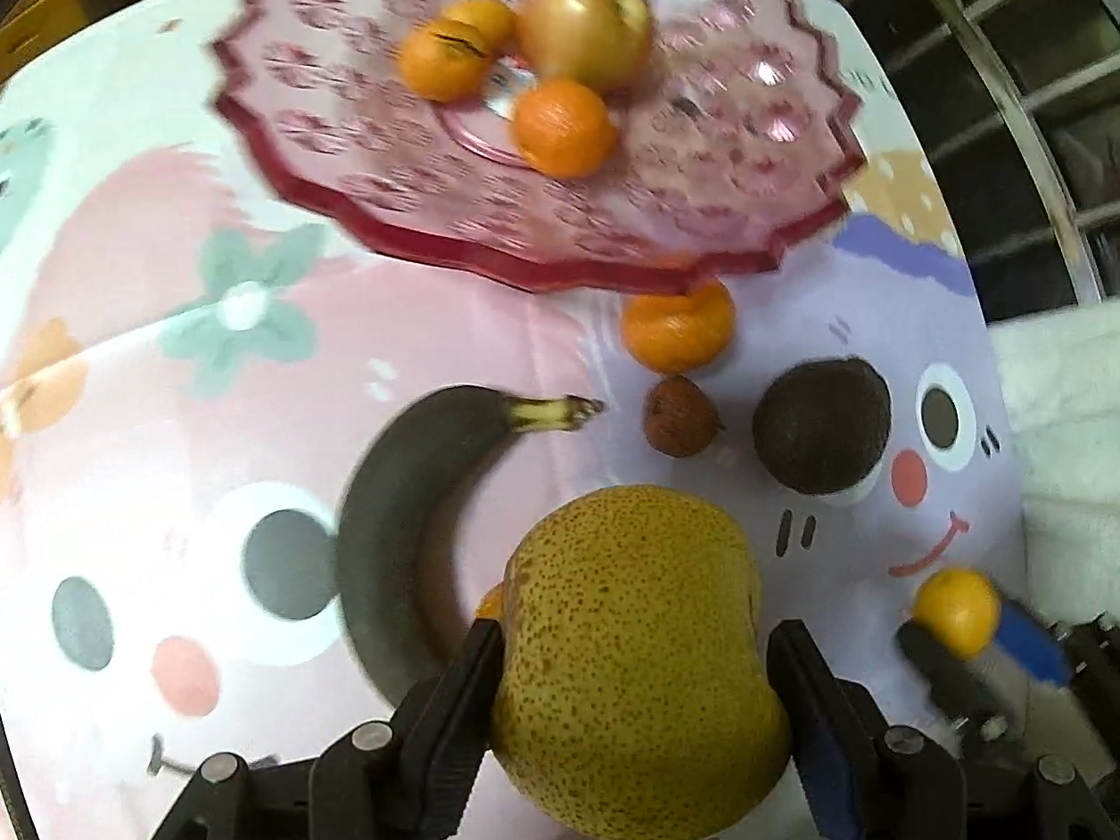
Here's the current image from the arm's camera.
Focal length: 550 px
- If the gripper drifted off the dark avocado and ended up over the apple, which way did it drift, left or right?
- left
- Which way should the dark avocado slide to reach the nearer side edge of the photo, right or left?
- right
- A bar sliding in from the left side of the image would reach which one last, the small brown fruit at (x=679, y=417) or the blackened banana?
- the small brown fruit
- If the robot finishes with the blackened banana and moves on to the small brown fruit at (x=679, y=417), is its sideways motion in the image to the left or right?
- right
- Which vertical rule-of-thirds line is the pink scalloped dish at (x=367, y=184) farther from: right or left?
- right
